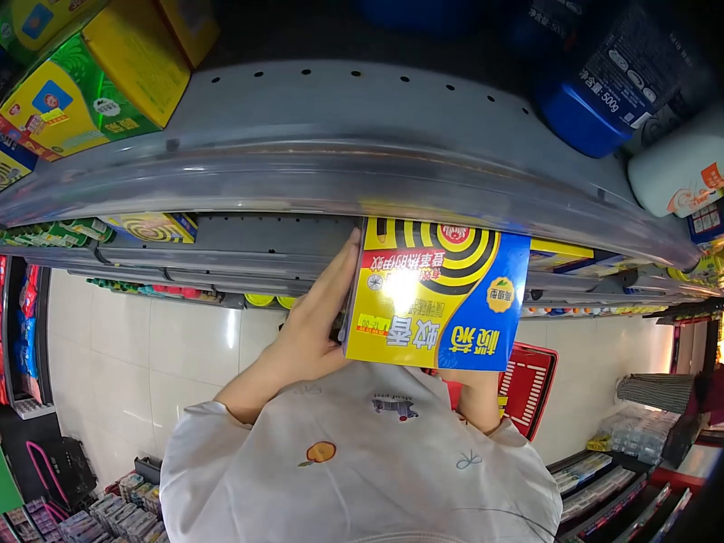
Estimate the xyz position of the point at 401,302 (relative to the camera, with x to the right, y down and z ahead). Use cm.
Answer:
(2.6, 2.0, 18.3)

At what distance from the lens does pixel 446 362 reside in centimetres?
18.7

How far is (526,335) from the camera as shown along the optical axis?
1377 millimetres

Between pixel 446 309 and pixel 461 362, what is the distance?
0.043 meters

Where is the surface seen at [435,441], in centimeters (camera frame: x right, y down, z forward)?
(7.8, 17.0, 23.6)

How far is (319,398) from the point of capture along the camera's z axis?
0.932 ft

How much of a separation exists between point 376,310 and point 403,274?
30 mm

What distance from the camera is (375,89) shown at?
4.42 inches

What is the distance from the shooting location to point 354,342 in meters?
0.179

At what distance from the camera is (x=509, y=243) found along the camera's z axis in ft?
0.620

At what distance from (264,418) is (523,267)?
0.281 meters

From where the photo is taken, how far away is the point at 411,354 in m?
0.185

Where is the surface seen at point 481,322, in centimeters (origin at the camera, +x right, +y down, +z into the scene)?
(8.9, 3.7, 19.0)

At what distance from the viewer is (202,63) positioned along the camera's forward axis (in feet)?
0.354

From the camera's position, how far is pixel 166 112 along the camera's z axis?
0.310 ft

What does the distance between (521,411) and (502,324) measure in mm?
805

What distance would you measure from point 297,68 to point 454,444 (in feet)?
1.094

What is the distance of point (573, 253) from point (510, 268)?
0.563 feet
